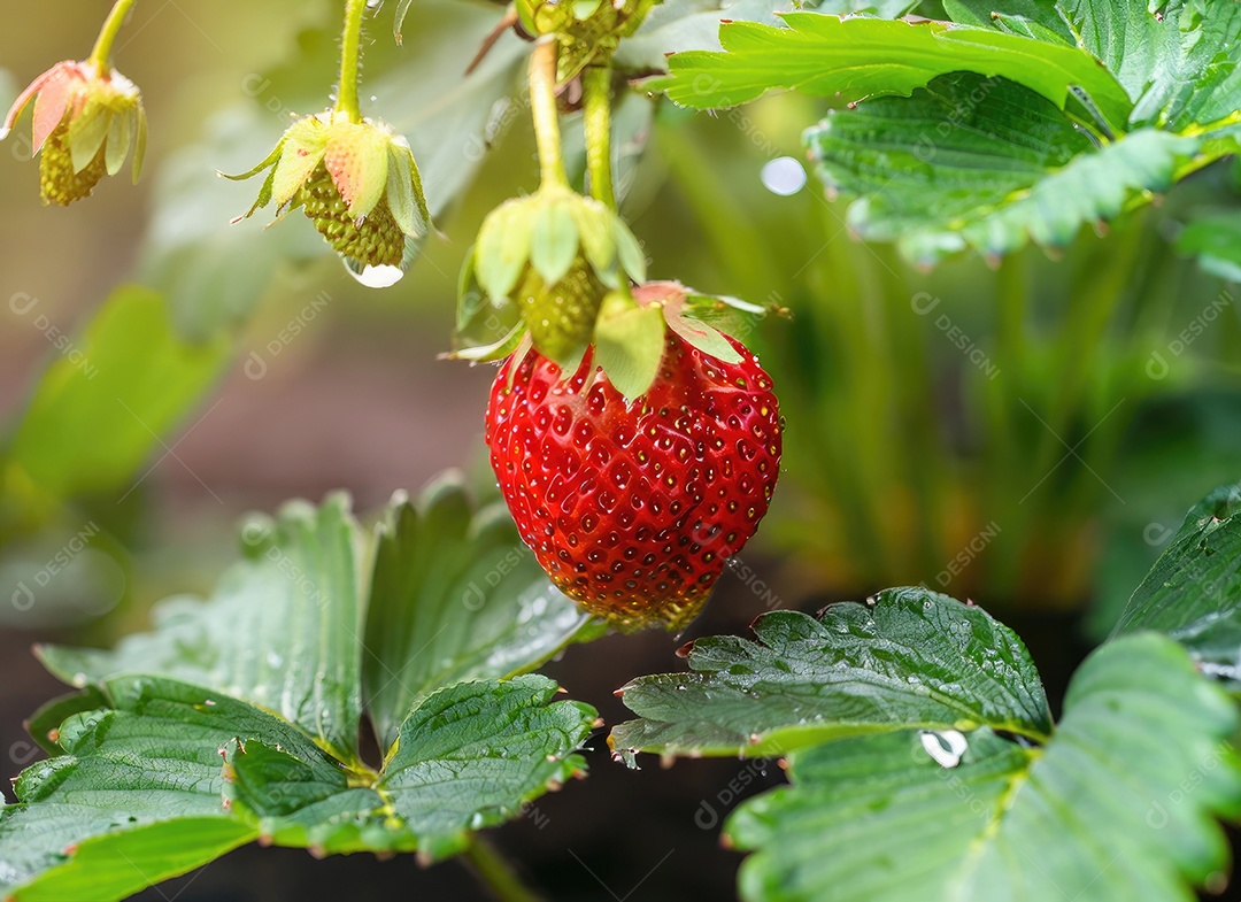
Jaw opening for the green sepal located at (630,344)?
0.7cm
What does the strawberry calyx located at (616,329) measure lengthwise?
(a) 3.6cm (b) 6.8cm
(a)
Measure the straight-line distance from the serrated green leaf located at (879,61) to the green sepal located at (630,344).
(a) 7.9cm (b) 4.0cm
(b)
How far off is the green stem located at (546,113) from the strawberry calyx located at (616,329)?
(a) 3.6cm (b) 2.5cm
(b)
